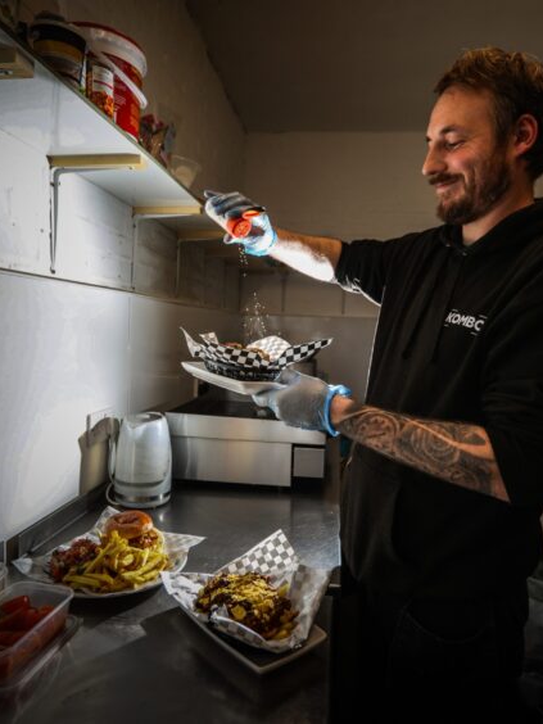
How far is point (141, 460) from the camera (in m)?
1.453
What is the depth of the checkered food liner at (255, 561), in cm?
98.6
